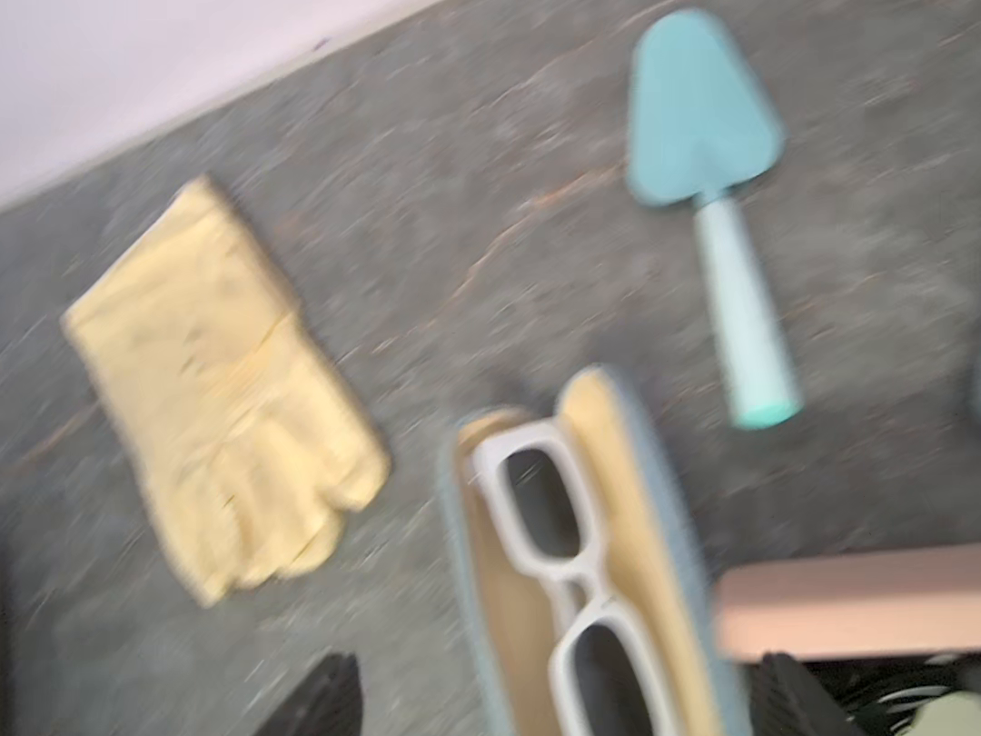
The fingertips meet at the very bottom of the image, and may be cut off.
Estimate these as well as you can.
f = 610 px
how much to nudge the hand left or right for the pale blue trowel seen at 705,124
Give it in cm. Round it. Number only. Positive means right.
+8
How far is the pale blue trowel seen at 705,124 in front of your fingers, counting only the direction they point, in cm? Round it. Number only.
26
